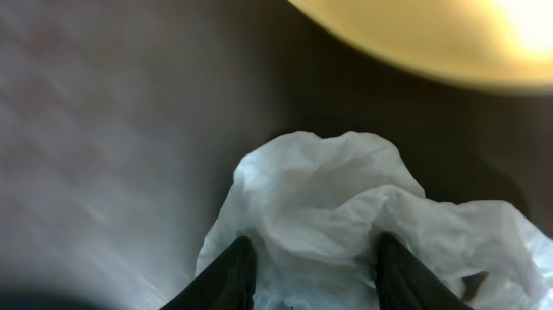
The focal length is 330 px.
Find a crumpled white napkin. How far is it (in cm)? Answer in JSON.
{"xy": [332, 197], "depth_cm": 9.3}
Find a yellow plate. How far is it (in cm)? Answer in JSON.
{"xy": [416, 23], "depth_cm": 10.8}
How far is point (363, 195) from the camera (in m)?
0.09
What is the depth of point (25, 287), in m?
0.09
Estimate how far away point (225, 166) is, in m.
0.10
